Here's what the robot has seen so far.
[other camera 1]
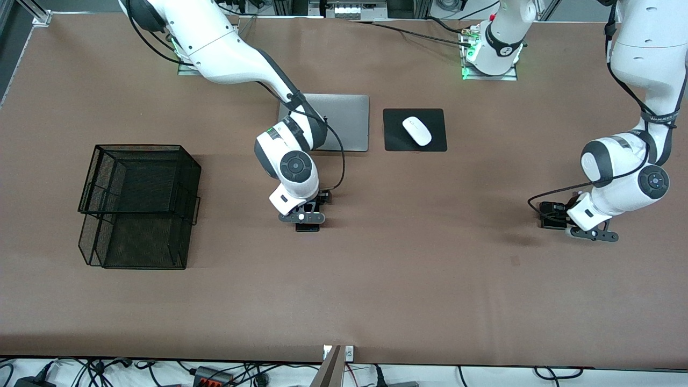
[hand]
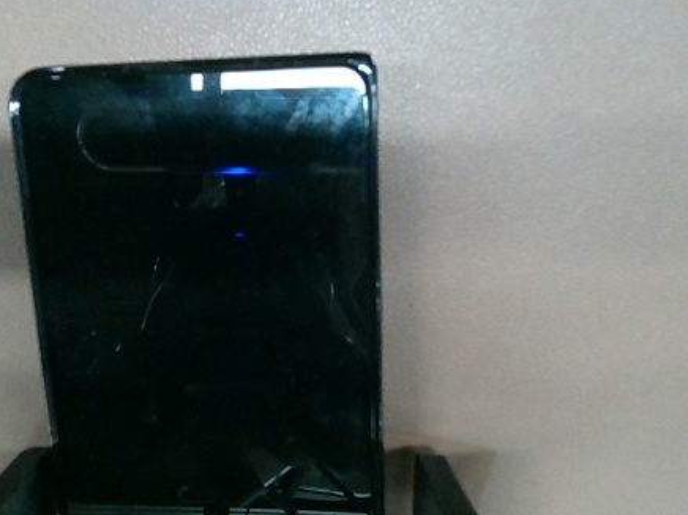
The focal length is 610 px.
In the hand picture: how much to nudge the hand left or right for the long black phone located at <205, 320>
0.4 centimetres to the left.
